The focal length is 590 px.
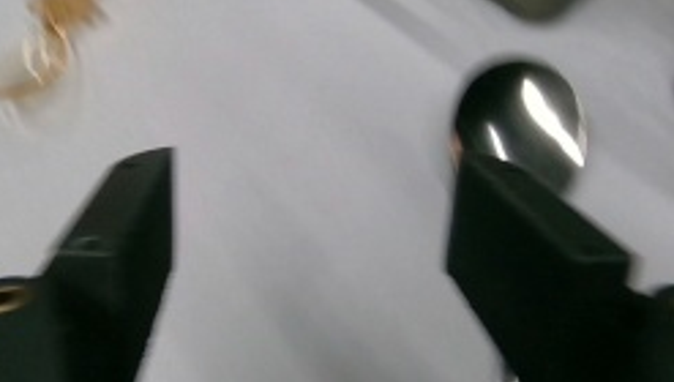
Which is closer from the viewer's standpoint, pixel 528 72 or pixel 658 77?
pixel 528 72

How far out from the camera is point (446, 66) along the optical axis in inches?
7.88

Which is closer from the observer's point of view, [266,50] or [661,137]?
[661,137]

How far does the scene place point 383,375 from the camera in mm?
153

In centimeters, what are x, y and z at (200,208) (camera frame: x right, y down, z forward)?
(-4.1, 0.5, 17.6)

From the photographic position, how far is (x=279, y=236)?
0.562 feet

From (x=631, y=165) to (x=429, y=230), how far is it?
6.1cm

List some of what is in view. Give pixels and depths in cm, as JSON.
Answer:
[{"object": "metal spoon", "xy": [517, 113], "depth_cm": 17.4}]

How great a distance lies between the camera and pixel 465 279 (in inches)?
3.96

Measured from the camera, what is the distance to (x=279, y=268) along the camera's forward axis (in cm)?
16.6

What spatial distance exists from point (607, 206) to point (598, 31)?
66 mm

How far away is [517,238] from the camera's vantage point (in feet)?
0.281

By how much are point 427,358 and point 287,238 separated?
0.159 feet

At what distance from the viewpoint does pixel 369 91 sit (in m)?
0.196

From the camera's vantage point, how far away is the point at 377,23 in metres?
0.211

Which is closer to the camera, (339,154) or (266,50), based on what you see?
(339,154)

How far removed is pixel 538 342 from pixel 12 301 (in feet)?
0.212

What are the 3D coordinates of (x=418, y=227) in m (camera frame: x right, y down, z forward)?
(0.022, 0.010, 0.172)
